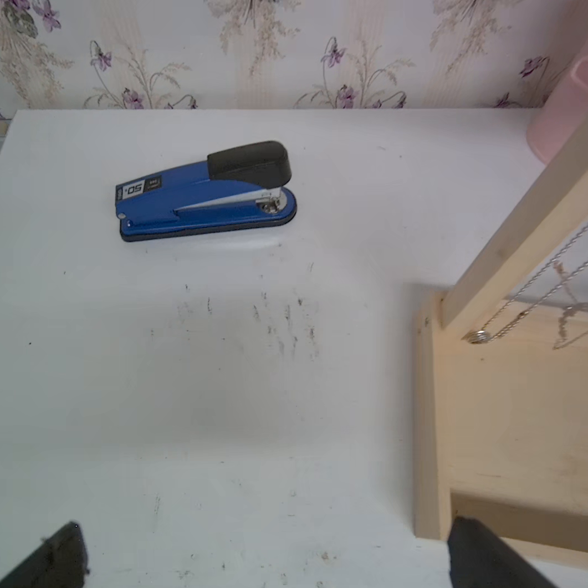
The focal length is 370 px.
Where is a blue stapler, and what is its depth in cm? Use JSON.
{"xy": [225, 192], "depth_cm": 30.1}
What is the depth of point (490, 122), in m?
0.399
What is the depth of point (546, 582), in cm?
7.2
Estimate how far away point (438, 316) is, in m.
0.255
